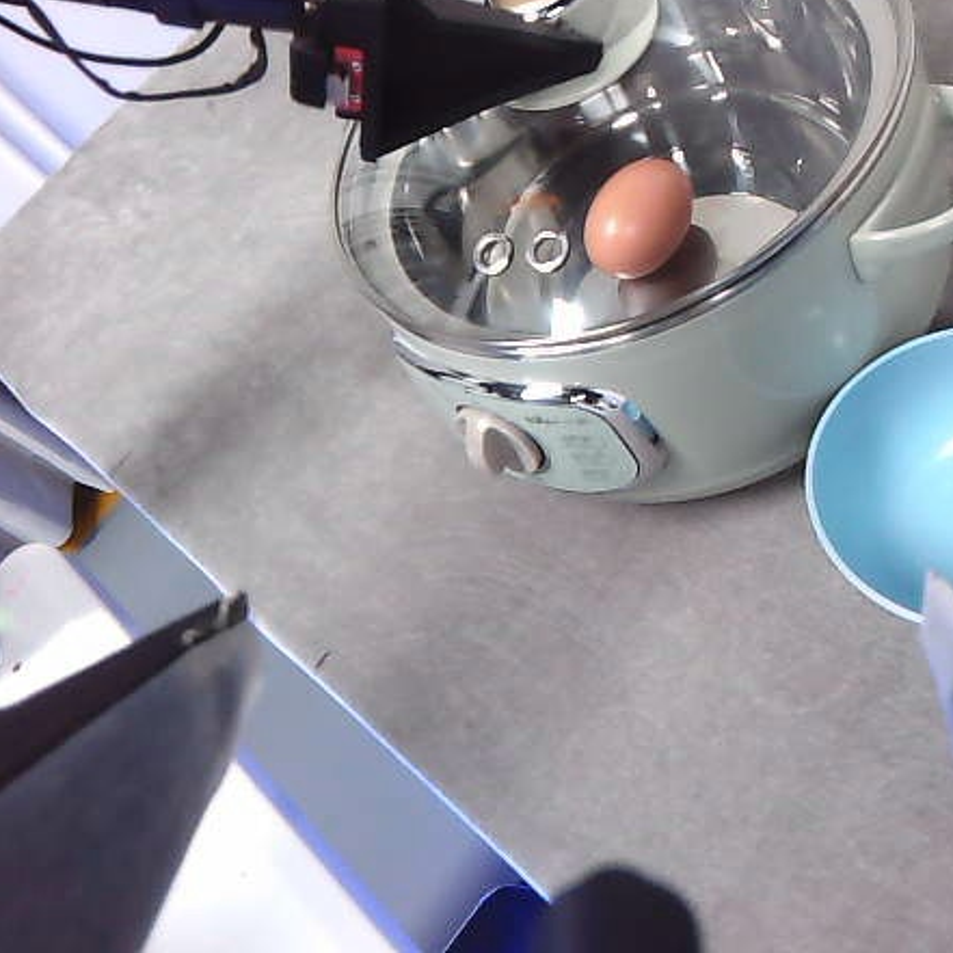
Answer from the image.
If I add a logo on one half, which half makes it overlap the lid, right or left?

right

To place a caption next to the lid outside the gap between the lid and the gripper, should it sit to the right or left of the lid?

right

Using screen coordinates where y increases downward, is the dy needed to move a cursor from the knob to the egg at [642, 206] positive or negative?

negative

